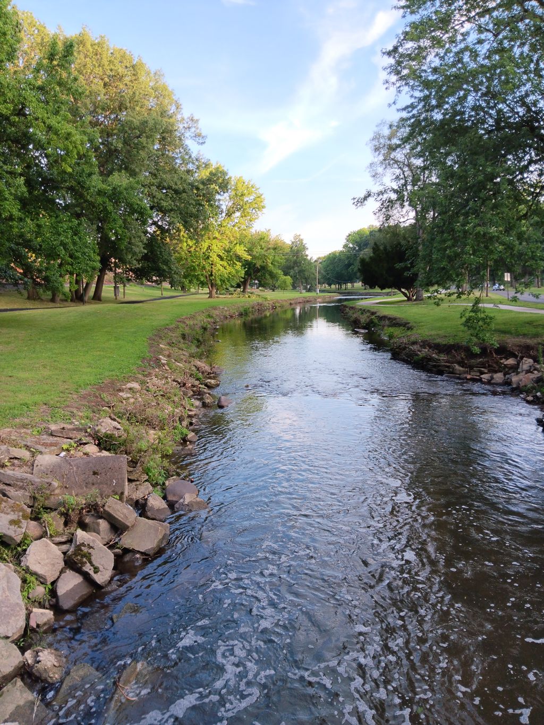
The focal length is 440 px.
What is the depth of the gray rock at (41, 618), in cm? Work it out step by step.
Endpoints: (28, 620), (54, 620)
Physical size ≈ 28.3 cm
Apparent size = 54 - 28 = 26 px
Depth = focal length * physical size / apparent size = 440 * 28.3 / 26 = 478.9 cm
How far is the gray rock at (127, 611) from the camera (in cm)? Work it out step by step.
Endpoints: (111, 619), (139, 607)
Physical size ≈ 36.8 cm
Apparent size = sqrt((139 - 111)^2 + (619 - 607)^2) = 30 px
Depth = focal length * physical size / apparent size = 440 * 36.8 / 30 = 539.7 cm
